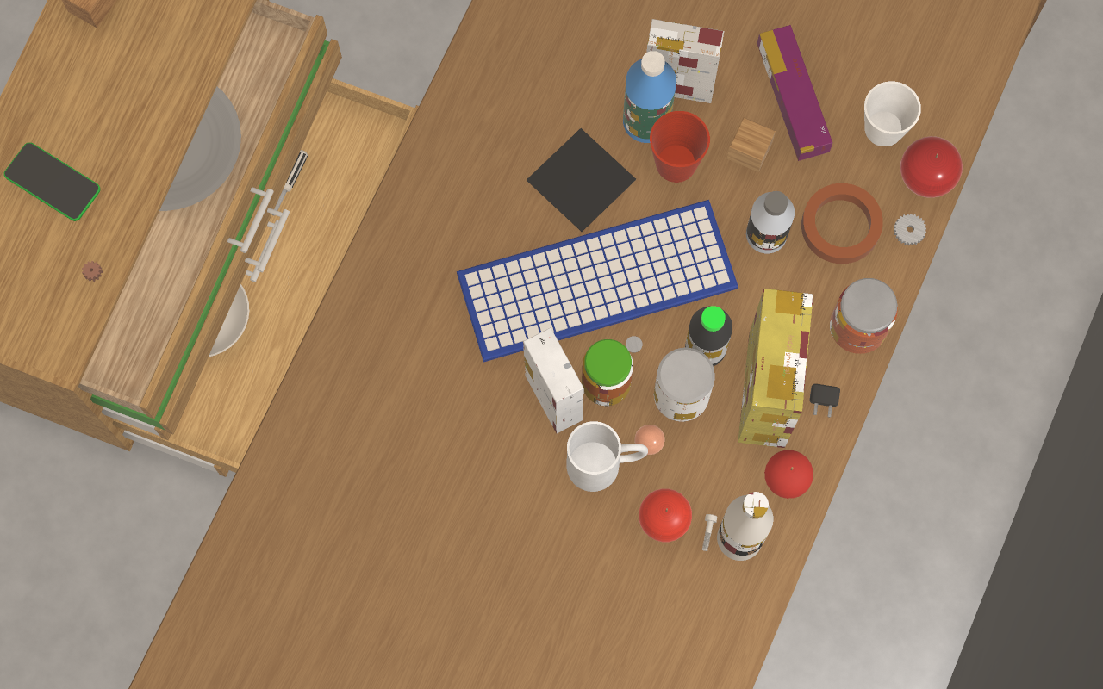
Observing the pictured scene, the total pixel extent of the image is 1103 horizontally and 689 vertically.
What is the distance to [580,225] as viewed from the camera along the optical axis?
280.1 centimetres

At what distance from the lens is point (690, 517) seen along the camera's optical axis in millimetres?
2651

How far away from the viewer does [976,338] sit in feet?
12.125

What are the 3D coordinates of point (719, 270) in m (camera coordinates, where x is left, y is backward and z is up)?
(-0.226, -2.769, 0.100)

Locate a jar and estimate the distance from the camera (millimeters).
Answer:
(607, 372), 2633 millimeters

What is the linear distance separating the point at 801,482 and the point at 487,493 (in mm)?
412

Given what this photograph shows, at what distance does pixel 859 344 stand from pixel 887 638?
100.2 centimetres

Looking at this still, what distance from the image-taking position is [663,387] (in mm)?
2631

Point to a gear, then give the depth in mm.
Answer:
[910, 223], 2796 mm

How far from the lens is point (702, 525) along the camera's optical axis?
269.3 cm

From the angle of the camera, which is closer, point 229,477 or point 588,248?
point 588,248

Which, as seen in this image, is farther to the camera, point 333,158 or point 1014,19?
point 333,158

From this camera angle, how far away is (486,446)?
2723mm

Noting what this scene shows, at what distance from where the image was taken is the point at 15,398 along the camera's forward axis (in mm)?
3553

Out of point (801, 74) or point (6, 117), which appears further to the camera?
point (6, 117)

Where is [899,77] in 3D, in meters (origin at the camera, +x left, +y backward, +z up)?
(-0.484, -2.861, 0.371)

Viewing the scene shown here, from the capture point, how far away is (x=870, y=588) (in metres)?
3.576

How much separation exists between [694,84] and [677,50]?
0.108 meters

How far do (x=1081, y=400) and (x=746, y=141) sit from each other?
3.111 ft
